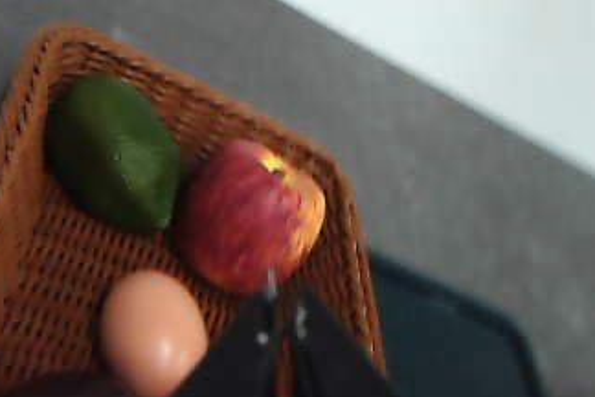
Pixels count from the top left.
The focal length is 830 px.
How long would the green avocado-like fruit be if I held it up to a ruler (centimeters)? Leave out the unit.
8.0

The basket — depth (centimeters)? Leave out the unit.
37.5

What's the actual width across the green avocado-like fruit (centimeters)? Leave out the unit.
5.6

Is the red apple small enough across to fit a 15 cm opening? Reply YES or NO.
YES.

